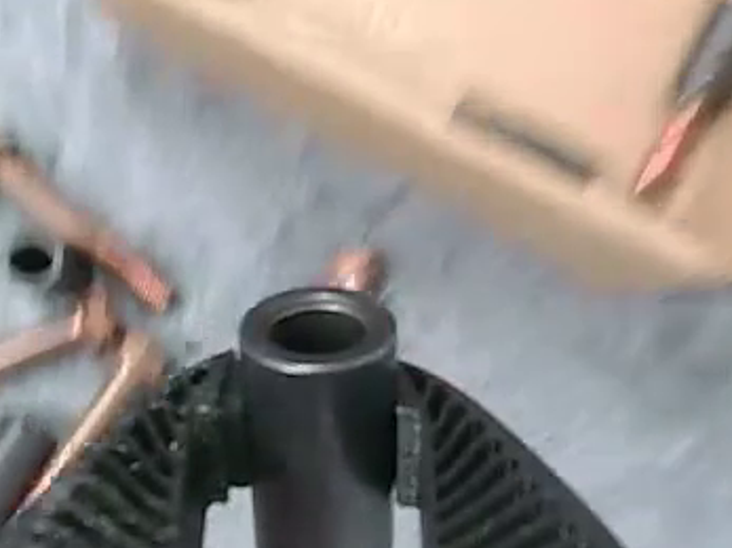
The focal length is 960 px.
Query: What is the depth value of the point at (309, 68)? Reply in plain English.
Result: The camera is separated from the point at (309, 68) by 9.1 inches.
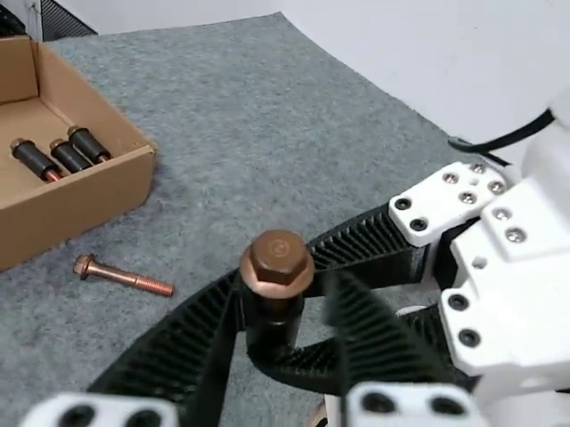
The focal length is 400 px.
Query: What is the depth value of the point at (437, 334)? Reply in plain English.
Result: The camera is separated from the point at (437, 334) by 5.1 inches.
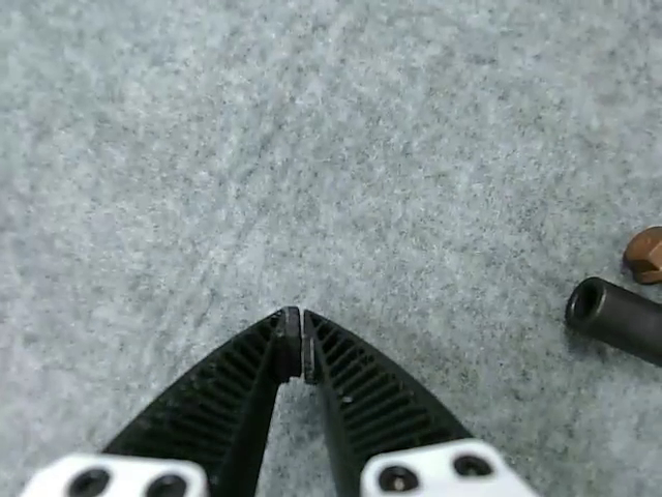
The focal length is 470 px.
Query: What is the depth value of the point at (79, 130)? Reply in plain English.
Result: The camera is separated from the point at (79, 130) by 6.3 inches.
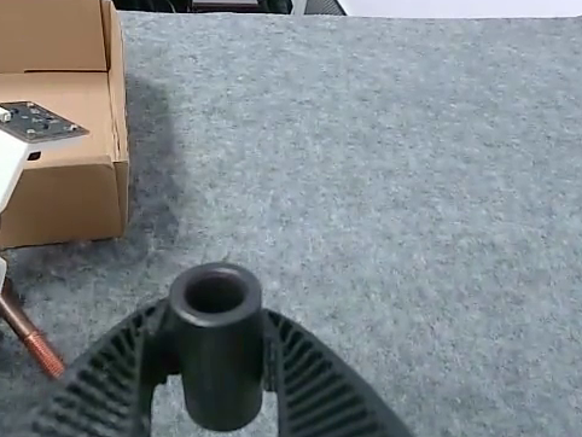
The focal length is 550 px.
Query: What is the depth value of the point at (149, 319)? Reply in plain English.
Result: The camera is separated from the point at (149, 319) by 4.6 inches.
